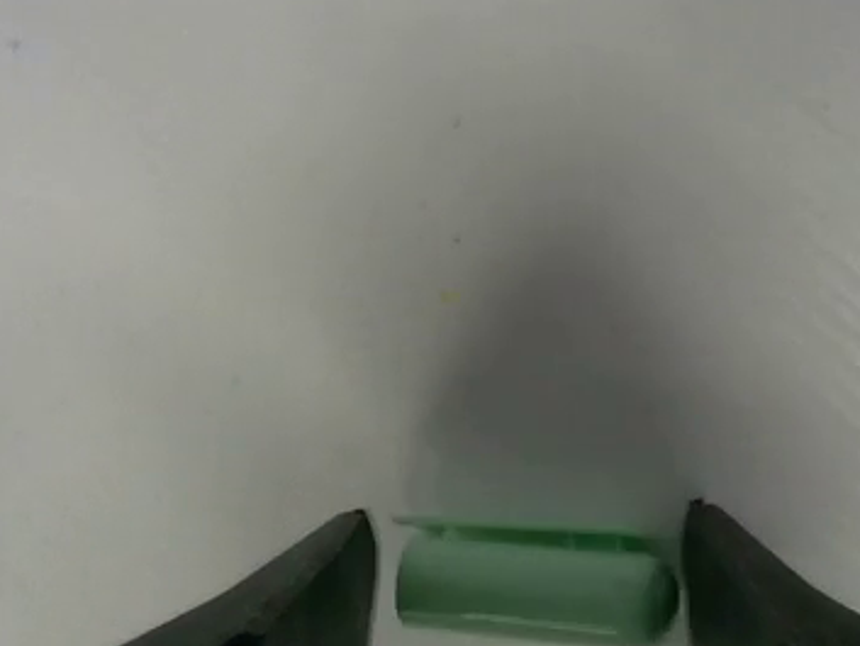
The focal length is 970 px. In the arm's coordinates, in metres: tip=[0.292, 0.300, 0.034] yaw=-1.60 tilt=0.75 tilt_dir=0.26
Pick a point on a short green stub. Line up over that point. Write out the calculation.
Short green stub: pixel (534, 583)
Going straight down, the gripper lands at: (528, 526)
Error right in the image ≈ 0.004 m
Error up in the image ≈ -0.006 m
Image right, in the arm's axes = (cos(yaw), sin(yaw)) = (cos(-1.60), sin(-1.60)) = (-0.029, -1.000)
Image up, in the arm's axes = (-sin(yaw), cos(yaw)) = (1.000, -0.029)
Move = error right × image right + error up × image up = 0.004 × (-0.029, -1.000) + (-0.006) × (1.000, -0.029) = (-0.006, -0.004) m
New position = tip + move = (0.292, 0.300) + (-0.006, -0.004) = (0.286, 0.296) m
Length of the move = √((-0.006)² + (-0.004)²) = 0.007 m
Lined up to begin with (within 0.02 m)? 0.007 < 0.02, so yes
